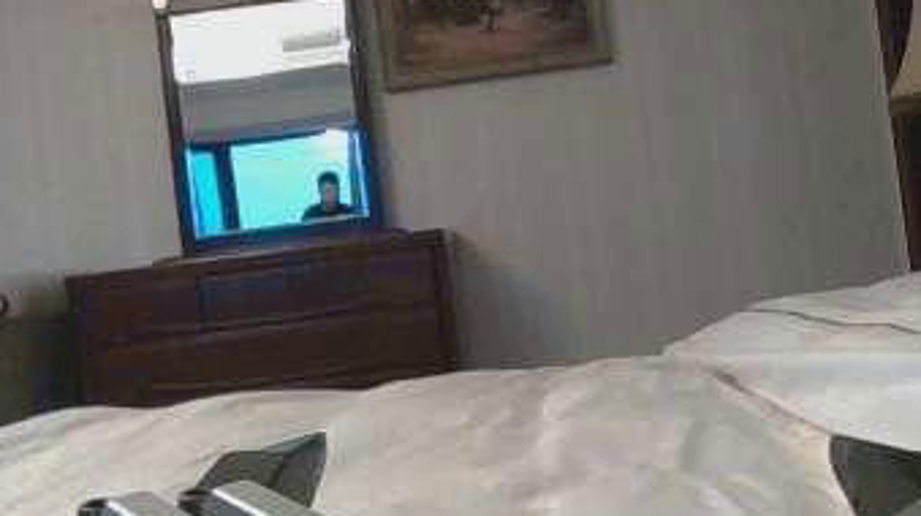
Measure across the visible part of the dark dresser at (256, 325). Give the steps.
Physical size: about 111.8 cm
Edge pixels: (80, 349), (449, 299)
Size in the image = sqrt((449 - 80)^2 + (349 - 299)^2) = 372 px
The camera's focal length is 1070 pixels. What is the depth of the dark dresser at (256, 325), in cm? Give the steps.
Depth = focal length * physical size / size in the image = 1070 * 111.8 / 372 = 321.6 cm
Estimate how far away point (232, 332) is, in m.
3.177
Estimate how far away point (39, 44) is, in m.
3.672
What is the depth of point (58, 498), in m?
1.030
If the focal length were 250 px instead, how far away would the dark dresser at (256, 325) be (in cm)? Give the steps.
Depth = focal length * physical size / size in the image = 250 * 111.8 / 372 = 75.1 cm
